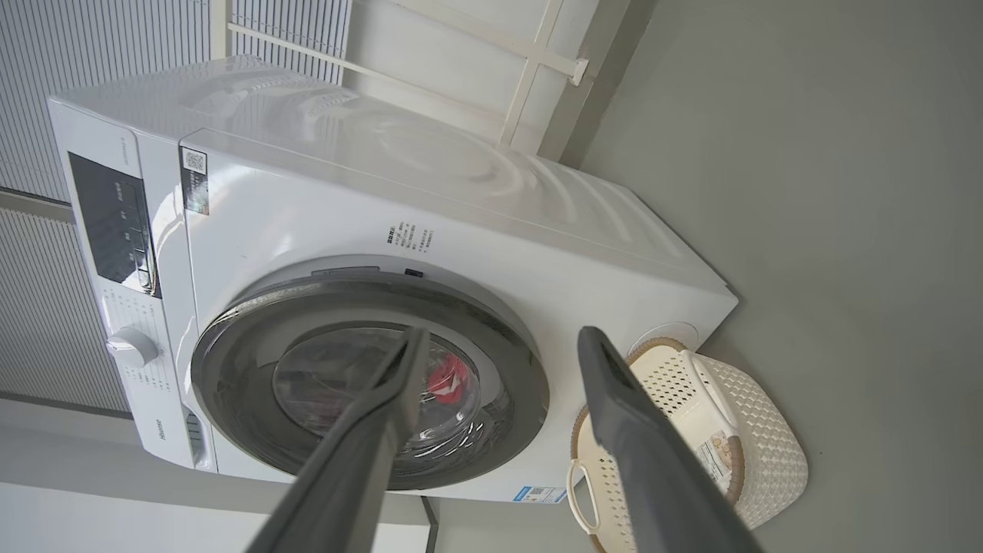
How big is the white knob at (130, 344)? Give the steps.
Physical size ≈ 5.5 cm
Edges: (119, 329), (144, 364)
Size in the image = √((144 − 119)² + (364 − 329)²) = 43 px
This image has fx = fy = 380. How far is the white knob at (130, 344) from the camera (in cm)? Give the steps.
Distance = focal length × physical size / size in the image = 380 × 5.5 / 43 = 48.6 cm
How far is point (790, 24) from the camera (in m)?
0.544
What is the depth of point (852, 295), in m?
0.398
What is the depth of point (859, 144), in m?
0.420
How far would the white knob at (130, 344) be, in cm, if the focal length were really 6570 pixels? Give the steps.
Distance = focal length × physical size / size in the image = 6570 × 5.5 / 43 = 840.3 cm
